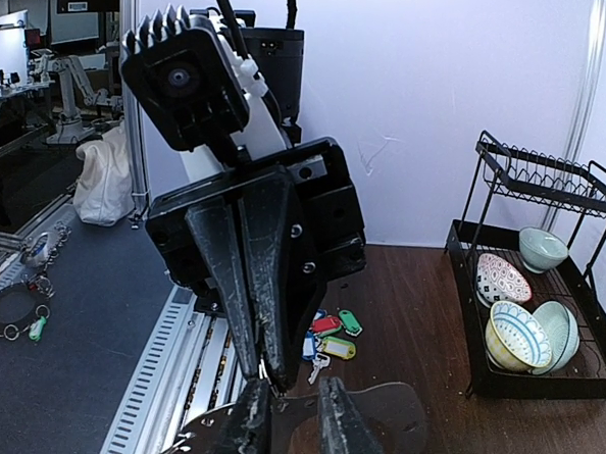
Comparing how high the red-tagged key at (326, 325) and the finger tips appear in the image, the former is higher.
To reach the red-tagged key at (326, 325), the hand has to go right.
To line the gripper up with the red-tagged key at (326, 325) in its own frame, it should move 2.1 inches right and 10.7 inches down.
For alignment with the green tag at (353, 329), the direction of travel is right.
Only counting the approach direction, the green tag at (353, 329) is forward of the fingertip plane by 12.5 inches.
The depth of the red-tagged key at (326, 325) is 19.4 inches.
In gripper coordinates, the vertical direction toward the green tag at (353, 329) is down.
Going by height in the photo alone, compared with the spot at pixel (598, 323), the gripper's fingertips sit lower.
